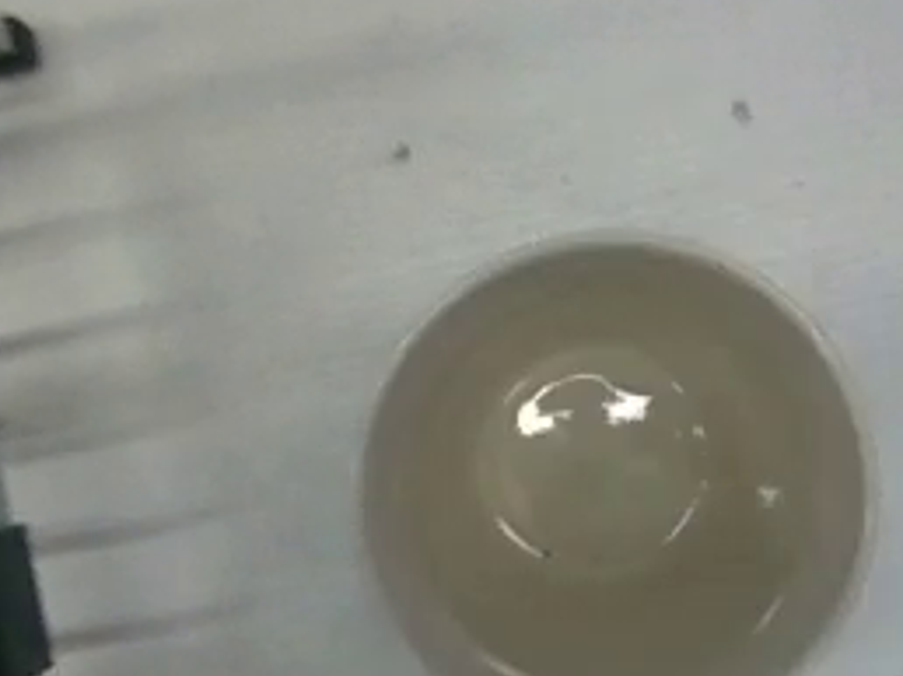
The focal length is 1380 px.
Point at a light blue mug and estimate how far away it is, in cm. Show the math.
Position in the image: (614, 457)
Edge pixels: (436, 674), (851, 420)
Apparent size = sqrt((851 - 436)**2 + (674 - 420)**2) = 487 px
True size ~ 7.9 cm
Depth = focal length * true size / apparent size = 1380 * 7.9 / 487 = 22.4 cm
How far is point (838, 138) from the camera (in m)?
0.300
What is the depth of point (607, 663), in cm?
22.3
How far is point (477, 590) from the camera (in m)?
0.225
